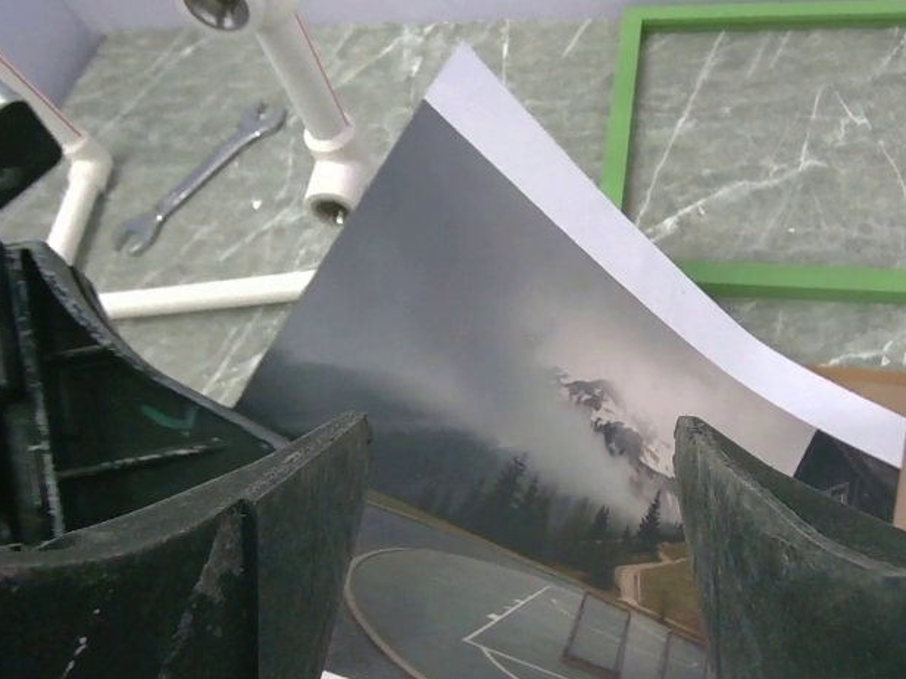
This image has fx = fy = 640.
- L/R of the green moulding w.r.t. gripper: right
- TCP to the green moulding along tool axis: 11.2 inches
